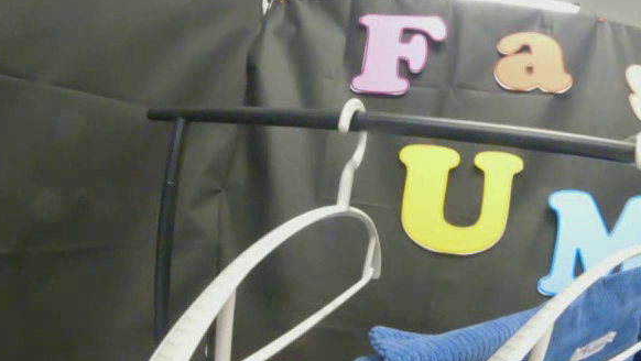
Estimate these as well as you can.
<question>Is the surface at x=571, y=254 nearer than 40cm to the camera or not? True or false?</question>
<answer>false</answer>
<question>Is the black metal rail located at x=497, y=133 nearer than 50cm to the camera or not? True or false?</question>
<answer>true</answer>
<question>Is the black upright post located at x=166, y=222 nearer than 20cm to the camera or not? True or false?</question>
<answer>false</answer>
